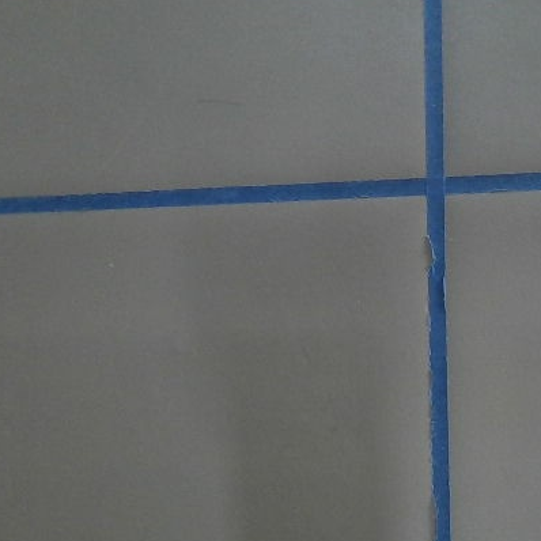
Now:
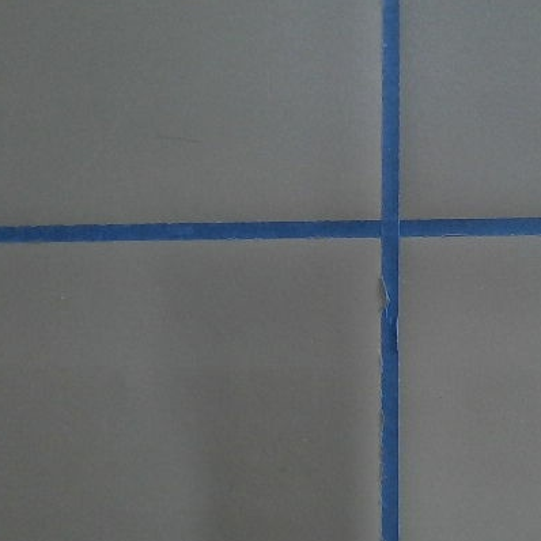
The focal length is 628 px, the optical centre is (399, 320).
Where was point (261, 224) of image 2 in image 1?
[305, 186]
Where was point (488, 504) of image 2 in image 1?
[539, 461]
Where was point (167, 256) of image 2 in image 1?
[213, 220]
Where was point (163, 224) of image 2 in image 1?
[208, 189]
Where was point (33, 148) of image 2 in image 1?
[77, 116]
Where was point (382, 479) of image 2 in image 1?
[432, 437]
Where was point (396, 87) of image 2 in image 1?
[438, 41]
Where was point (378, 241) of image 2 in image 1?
[423, 199]
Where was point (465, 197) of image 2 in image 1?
[511, 152]
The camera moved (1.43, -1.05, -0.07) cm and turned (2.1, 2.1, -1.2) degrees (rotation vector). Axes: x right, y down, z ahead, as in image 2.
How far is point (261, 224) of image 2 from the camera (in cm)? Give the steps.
Same point in image 1: (305, 186)
Lens distortion: small
Without the rotation = (305, 186) rotated by (-2.1, -2.1, 1.2) degrees = (285, 207)
Shift in x = 285 − 261 = 24 px
Pixels from centre = 285 − 399 = -114 px
Depth = (focal length × move right − pixels from centre × move ahead) / shift = (628 × 1.43 − (-114) × (-0.07)) / 24 = (898.04 − 7.98) / 24 = 890.06 / 24 = 37.1 cm
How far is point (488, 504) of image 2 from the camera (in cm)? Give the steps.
Same point in image 1: (539, 461)
Lens distortion: small
Without the rotation = (539, 461) rotated by (-2.1, -2.1, 1.2) degrees = (513, 487)
Shift in x = 513 − 488 = 25 px
Pixels from centre = 513 − 399 = 114 px
Depth = (focal length × move right − pixels from centre × move ahead) / shift = (628 × 1.43 − 114 × (-0.07)) / 25 = (898.04 − (-7.98)) / 25 = 906.02 / 25 = 36.2 cm
